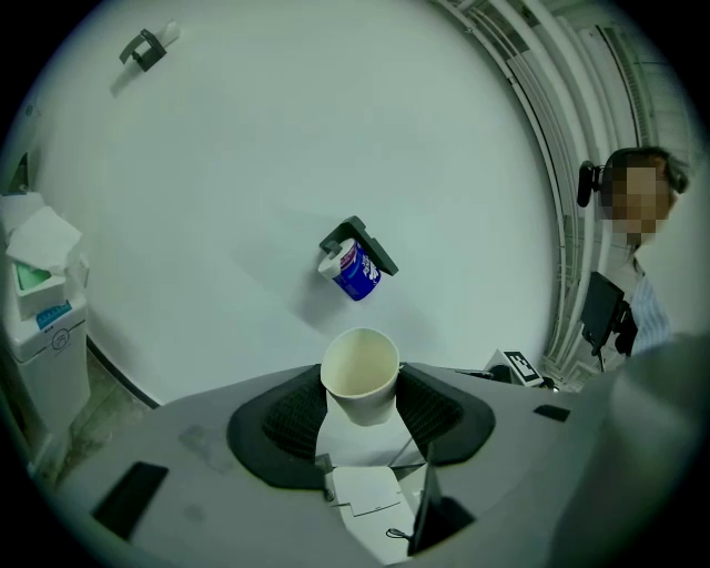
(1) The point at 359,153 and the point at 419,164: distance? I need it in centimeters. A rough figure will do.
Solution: Roughly 19 cm.
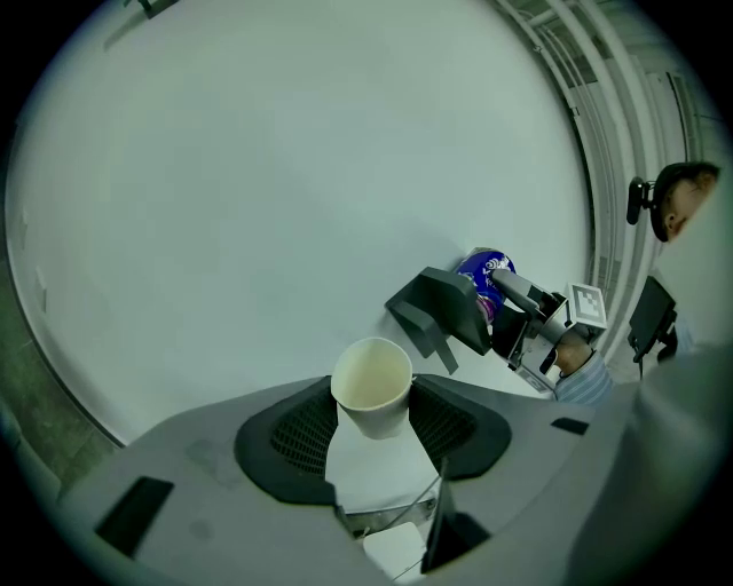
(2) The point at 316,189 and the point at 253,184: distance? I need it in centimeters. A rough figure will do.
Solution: Roughly 8 cm.
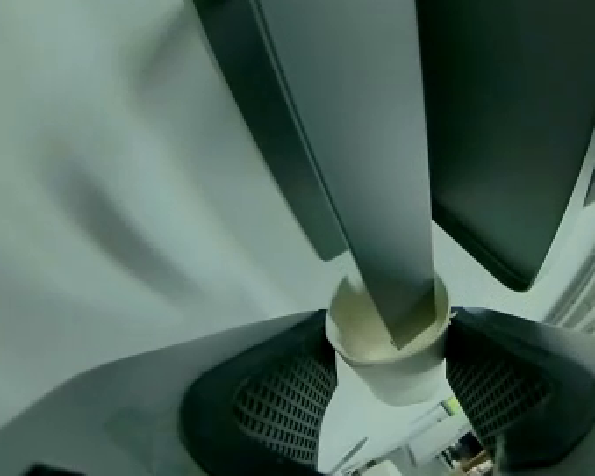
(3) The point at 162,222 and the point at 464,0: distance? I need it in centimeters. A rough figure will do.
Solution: Roughly 15 cm.
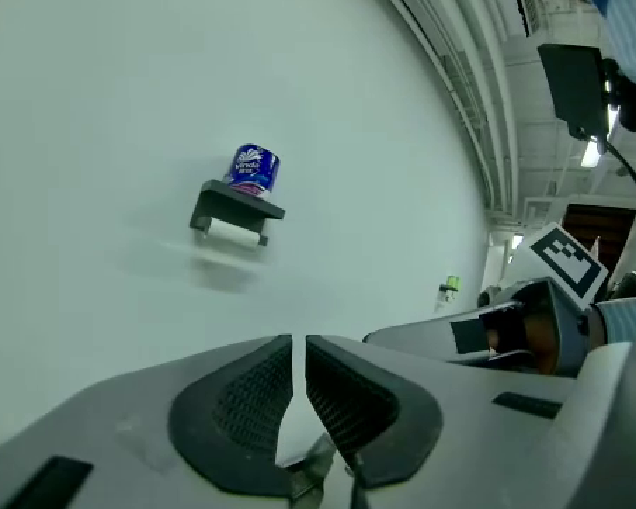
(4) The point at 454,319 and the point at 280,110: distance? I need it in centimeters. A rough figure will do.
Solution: Roughly 59 cm.
